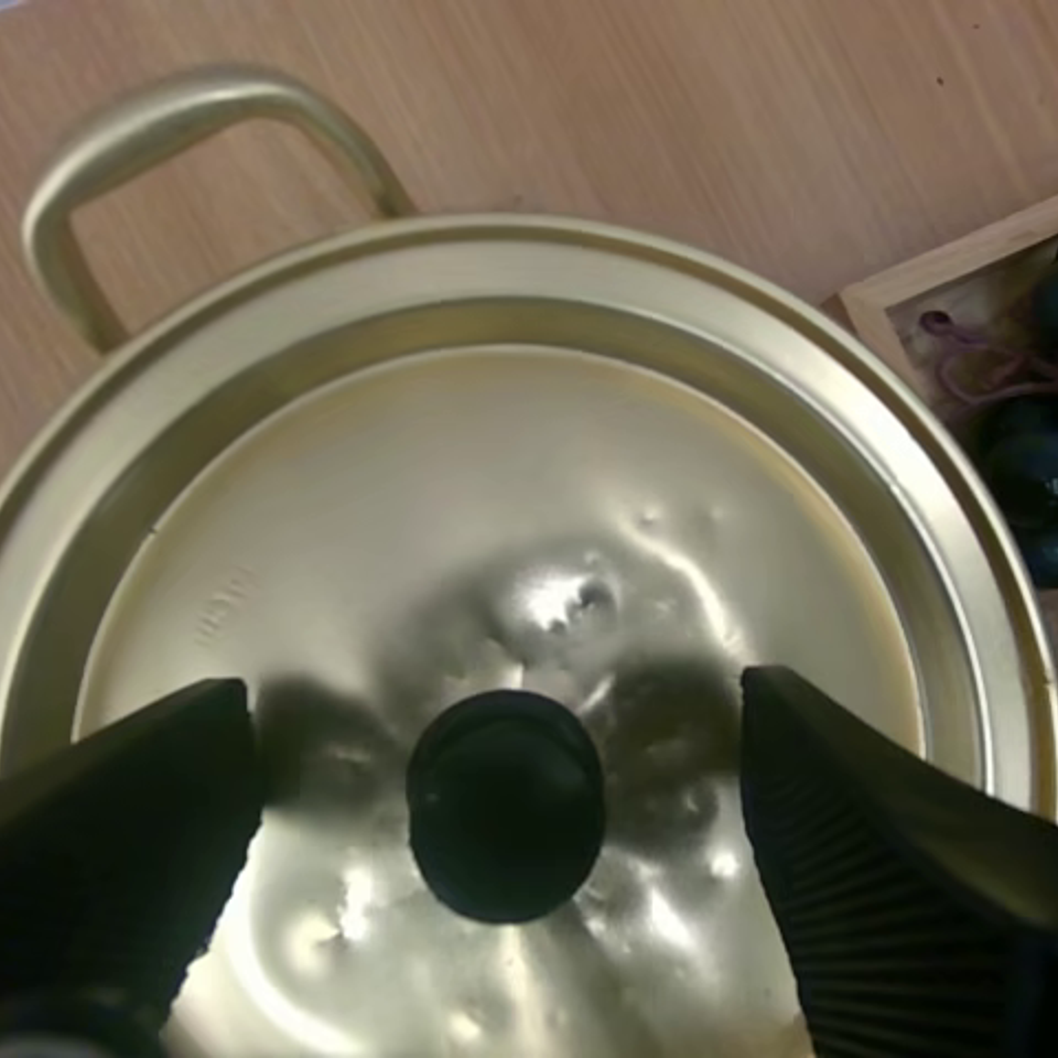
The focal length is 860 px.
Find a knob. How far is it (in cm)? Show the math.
Position in the image: (510, 805)
Edge pixels: (409, 812), (605, 800)
Apparent span = √((605 − 409)² + (812 − 800)²) = 196 px
Real span ≈ 2.3 cm
Depth = focal length × real span ÷ apparent span = 860 × 2.3 ÷ 196 = 10.1 cm
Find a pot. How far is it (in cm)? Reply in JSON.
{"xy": [188, 122], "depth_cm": 11.5}
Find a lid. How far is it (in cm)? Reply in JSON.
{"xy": [541, 488], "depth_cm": 13.1}
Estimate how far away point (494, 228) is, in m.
0.129
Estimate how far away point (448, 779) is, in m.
0.100
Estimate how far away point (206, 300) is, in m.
0.124
